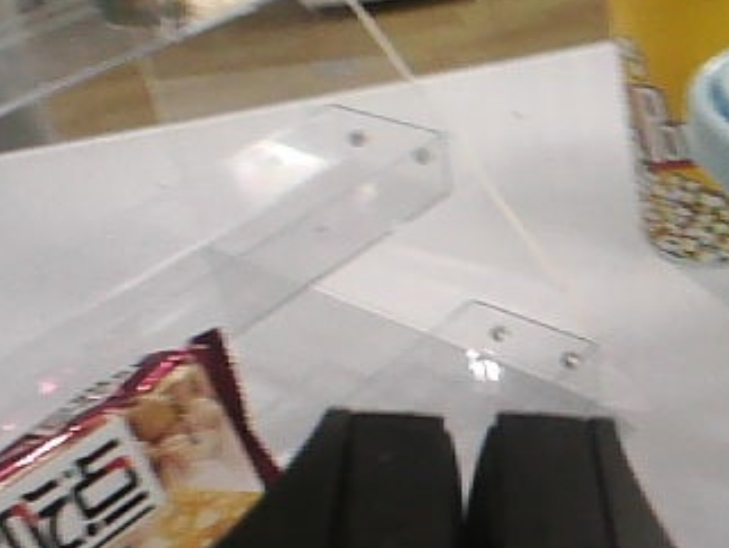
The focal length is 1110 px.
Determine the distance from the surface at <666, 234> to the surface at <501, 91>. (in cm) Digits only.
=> 29.0
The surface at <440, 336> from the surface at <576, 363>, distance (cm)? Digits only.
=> 9.9
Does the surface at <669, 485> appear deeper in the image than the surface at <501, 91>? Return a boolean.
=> False
